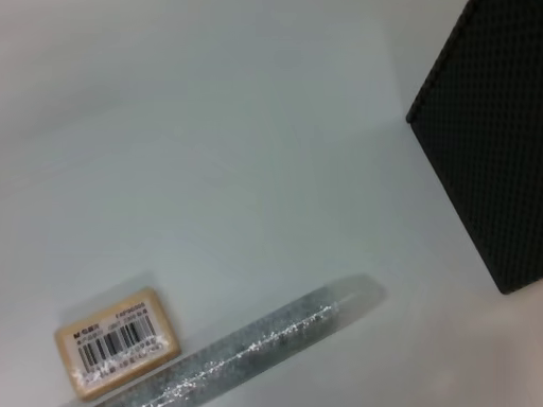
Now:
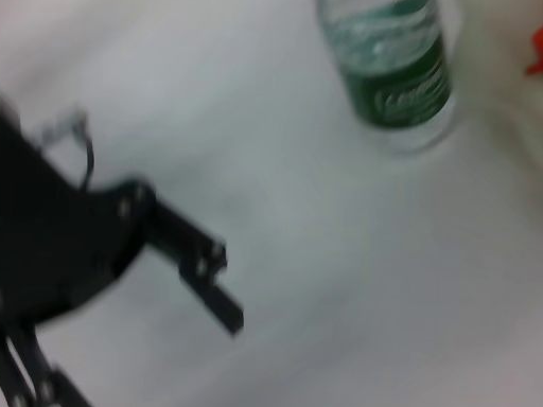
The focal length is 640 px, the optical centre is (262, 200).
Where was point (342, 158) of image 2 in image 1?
out of view
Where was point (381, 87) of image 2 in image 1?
out of view
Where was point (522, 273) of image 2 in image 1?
[343, 10]
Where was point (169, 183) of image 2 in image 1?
out of view
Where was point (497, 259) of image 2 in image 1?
out of view
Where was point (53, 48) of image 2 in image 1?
out of view
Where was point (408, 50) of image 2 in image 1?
out of view
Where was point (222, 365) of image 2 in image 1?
out of view
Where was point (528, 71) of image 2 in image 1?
out of view
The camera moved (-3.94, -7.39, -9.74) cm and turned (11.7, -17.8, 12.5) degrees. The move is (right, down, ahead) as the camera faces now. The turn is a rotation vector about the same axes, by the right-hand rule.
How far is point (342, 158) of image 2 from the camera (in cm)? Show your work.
Same point in image 1: out of view, so can't triangulate
Depth ≈ 40.8 cm
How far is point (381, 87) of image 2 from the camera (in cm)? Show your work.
Same point in image 1: out of view, so can't triangulate
Depth ≈ 33.5 cm
